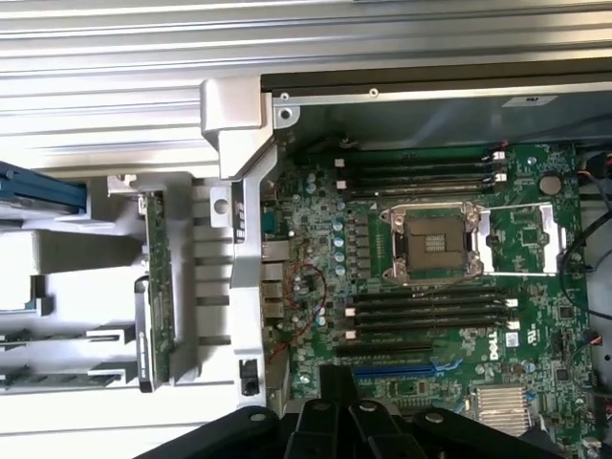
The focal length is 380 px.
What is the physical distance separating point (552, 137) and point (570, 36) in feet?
0.384

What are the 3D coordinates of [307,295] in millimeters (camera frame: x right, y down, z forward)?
(2, 59, 358)

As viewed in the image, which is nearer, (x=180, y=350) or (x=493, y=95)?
(x=493, y=95)

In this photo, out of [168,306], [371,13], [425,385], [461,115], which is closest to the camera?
[461,115]

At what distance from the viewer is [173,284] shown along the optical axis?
1.202 feet

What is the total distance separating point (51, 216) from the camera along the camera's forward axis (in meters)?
0.339

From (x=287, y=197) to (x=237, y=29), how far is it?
0.185m

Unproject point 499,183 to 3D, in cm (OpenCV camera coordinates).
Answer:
(18.1, -4.7, 34.8)

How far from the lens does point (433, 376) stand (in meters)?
0.353

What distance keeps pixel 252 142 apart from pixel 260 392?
14.0cm

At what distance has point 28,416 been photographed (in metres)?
0.373

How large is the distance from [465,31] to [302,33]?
164mm

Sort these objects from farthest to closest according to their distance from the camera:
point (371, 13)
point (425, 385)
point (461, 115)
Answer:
point (371, 13)
point (425, 385)
point (461, 115)

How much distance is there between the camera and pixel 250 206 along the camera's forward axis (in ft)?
0.737

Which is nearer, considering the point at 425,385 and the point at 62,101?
the point at 425,385

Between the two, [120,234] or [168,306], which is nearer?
[168,306]

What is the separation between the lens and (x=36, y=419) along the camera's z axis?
0.373 metres

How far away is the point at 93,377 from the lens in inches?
13.66

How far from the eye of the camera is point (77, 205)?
1.083 ft

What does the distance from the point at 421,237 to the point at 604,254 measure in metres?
0.154

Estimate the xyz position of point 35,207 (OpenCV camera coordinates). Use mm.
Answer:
(-213, -21, 295)

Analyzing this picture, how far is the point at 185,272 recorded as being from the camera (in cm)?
37.5

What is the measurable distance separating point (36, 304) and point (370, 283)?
32.2cm
